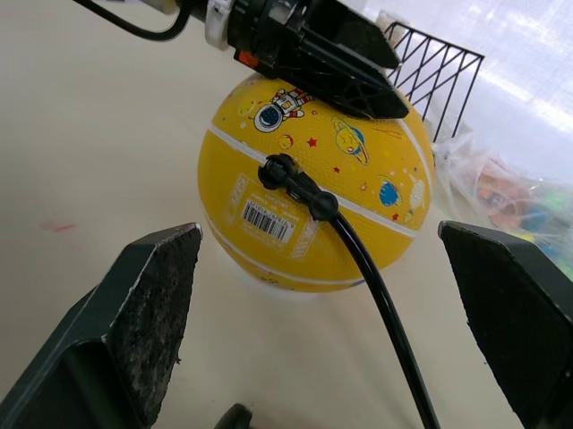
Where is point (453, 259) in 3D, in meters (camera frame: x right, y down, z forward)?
(0.045, 0.013, 0.095)

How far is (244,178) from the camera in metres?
0.20

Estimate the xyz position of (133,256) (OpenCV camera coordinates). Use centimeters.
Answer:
(-3.0, 0.9, 7.0)

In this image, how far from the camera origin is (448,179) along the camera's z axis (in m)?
0.50

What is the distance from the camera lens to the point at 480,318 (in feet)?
0.27

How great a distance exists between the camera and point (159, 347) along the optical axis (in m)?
0.07

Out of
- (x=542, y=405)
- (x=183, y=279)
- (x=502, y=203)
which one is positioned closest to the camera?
(x=542, y=405)

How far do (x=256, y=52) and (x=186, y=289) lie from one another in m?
0.13

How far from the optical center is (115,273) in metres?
0.07

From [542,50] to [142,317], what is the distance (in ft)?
2.49

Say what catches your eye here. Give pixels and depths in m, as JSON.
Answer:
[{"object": "black fitting", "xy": [295, 182], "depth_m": 0.180}]

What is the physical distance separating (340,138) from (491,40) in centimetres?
62.9

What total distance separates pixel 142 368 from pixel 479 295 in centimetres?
7.4

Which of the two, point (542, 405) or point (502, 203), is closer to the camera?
point (542, 405)

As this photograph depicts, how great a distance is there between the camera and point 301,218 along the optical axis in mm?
194

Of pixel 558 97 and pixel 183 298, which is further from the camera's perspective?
pixel 558 97

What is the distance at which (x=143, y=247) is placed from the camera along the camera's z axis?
0.236 ft

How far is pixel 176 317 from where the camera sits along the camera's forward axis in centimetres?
8.6
